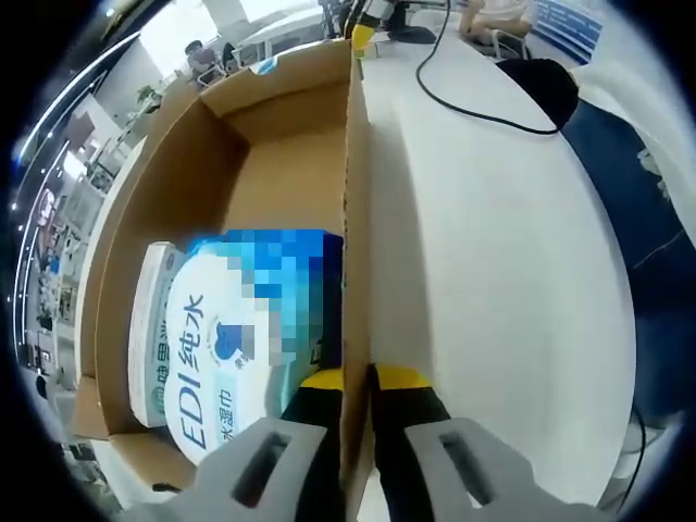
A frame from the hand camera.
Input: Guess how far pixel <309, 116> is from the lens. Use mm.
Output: Around 178 millimeters.
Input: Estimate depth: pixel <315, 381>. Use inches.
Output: Around 3.2 inches.
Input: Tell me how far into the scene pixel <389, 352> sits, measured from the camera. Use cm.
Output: Around 12.3 centimeters.
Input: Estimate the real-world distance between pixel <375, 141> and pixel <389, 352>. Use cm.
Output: Around 16.7 centimeters.
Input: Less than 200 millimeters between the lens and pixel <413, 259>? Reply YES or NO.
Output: YES.
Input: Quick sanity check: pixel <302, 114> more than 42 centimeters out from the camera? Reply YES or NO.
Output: NO.
